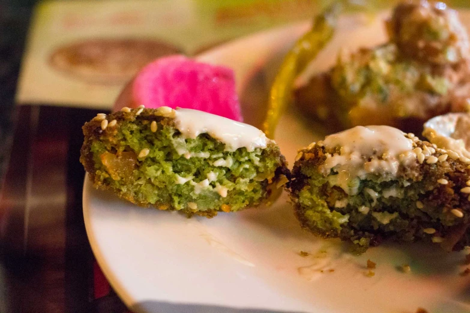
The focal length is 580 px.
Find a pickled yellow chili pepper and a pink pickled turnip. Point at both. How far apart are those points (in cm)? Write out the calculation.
Pickled yellow chili pepper: at (299, 64), depth ~ 20.2 cm
Pink pickled turnip: at (186, 86), depth ~ 18.2 cm
Offset in the image plane ~ 3.9 cm
Depth offset = 20.2 - 18.2 = 2.0 cm
Straight-line distance = sqrt(offset in the image plane**2 + depth offset**2) = sqrt(3.9**2 + 2.0**2) = 4.4 cm
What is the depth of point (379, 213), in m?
0.141
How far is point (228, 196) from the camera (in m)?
0.145
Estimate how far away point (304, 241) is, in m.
0.147
